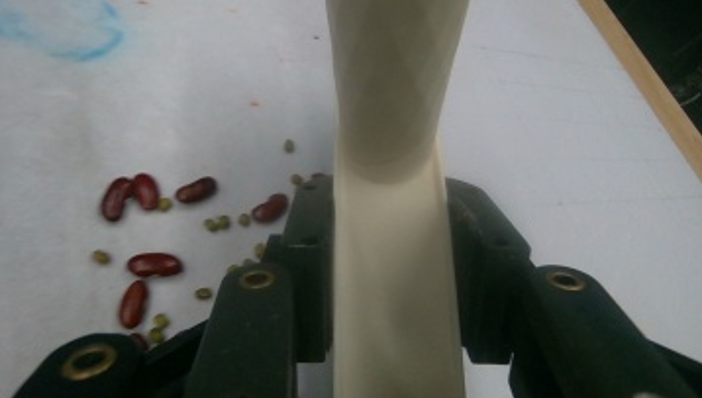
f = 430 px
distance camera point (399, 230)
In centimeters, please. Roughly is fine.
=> 9
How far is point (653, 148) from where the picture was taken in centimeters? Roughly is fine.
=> 30
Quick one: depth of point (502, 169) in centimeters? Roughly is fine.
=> 23
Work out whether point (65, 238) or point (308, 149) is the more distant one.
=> point (308, 149)
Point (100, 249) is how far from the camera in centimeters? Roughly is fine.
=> 14
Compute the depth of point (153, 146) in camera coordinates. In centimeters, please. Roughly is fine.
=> 16
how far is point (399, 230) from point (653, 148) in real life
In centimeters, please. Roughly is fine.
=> 30
